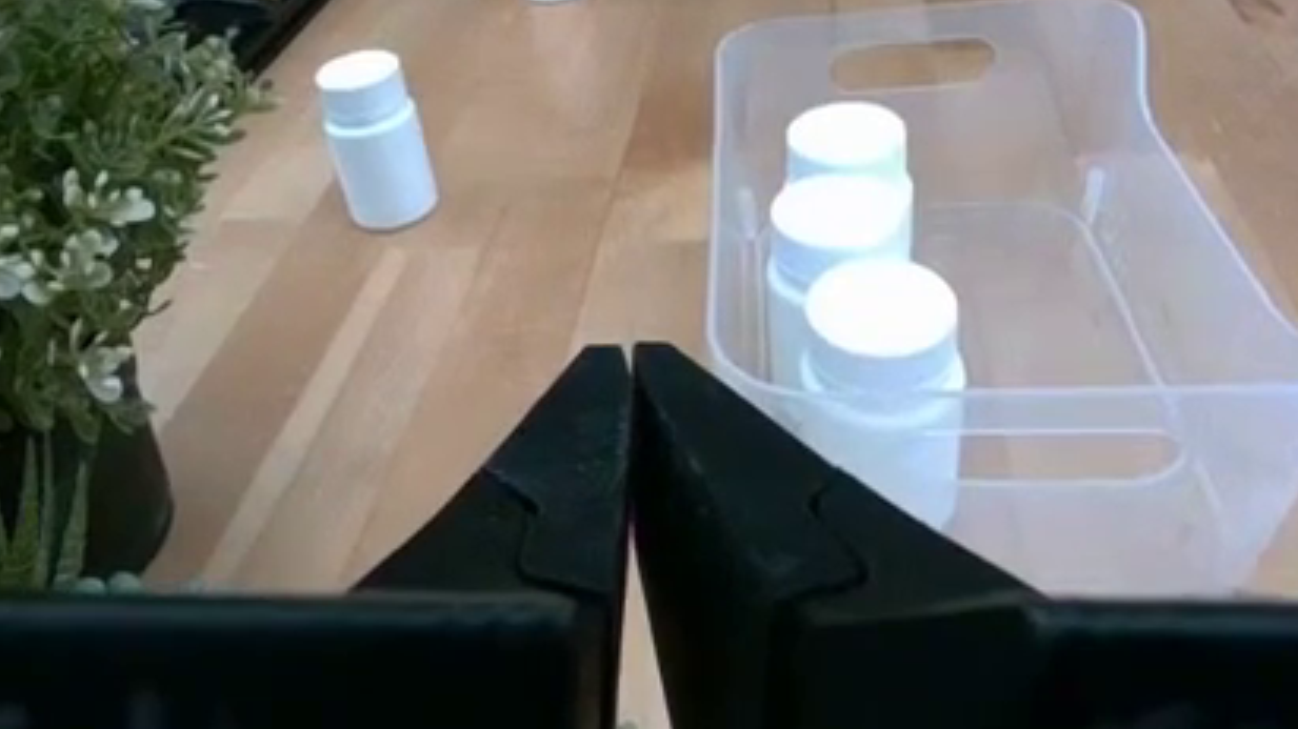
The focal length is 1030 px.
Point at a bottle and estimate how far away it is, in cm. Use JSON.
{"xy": [358, 80], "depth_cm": 43.1}
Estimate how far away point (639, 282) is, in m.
0.400
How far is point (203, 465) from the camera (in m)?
0.355
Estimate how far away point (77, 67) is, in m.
0.241
